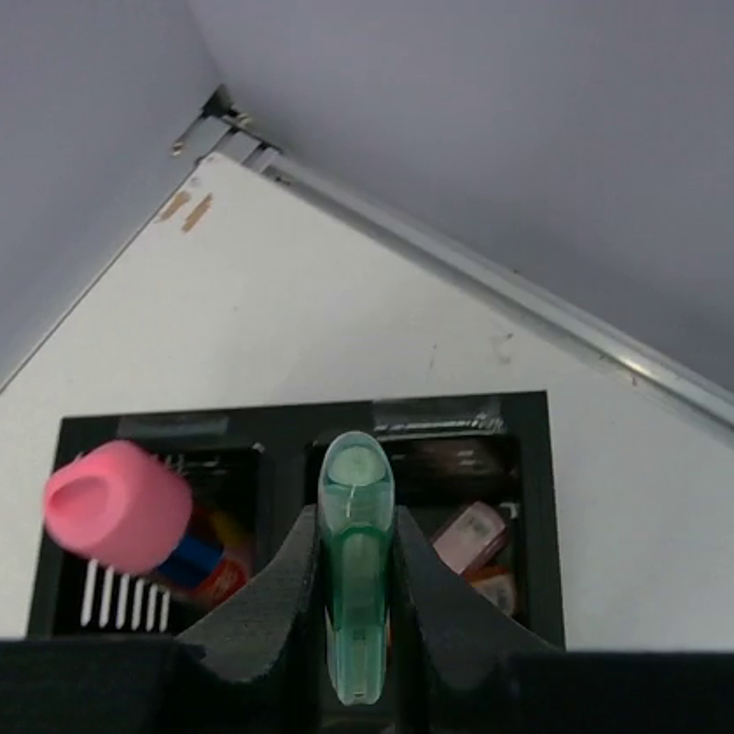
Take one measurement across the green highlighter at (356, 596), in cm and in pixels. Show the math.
True size ≈ 5.1 cm
Edge pixels: (356, 432), (356, 703)
Apparent size = 703 - 432 = 271 px
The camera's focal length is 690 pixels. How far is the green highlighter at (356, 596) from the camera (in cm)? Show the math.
Distance = focal length × true size / apparent size = 690 × 5.1 / 271 = 13.0 cm
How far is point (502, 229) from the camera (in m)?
0.411
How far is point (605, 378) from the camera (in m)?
0.370
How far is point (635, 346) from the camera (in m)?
0.390
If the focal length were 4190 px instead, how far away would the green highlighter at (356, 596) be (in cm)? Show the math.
Distance = focal length × true size / apparent size = 4190 × 5.1 / 271 = 78.9 cm
